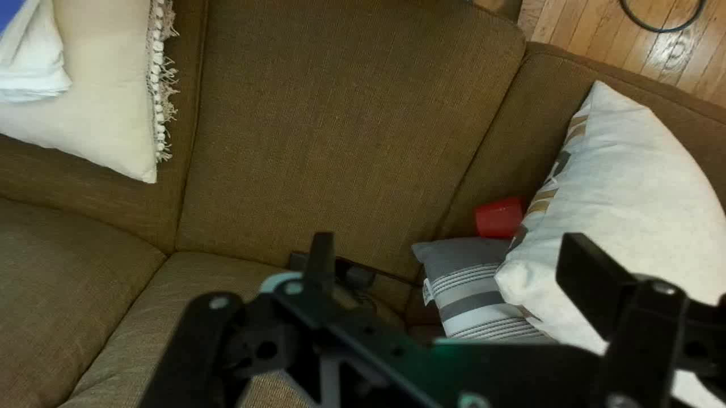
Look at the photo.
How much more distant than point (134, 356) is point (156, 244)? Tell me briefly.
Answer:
Something like 211 mm.
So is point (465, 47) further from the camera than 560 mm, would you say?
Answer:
Yes
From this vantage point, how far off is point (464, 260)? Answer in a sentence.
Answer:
Point (464, 260) sits about 746 mm away.
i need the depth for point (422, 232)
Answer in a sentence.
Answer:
It's 830 mm away.
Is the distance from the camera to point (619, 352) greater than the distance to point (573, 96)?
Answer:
No
